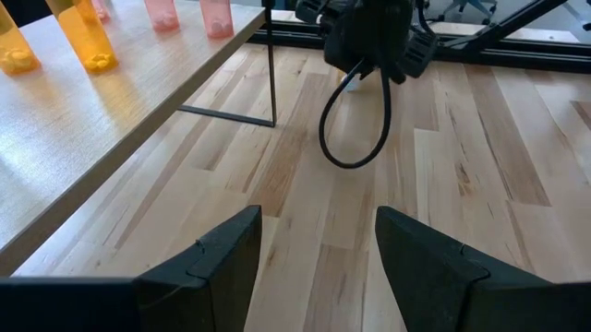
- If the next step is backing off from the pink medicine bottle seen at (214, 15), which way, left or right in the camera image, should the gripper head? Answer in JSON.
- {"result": "right"}
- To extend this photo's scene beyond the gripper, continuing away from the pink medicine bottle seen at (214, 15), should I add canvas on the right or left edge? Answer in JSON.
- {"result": "right"}
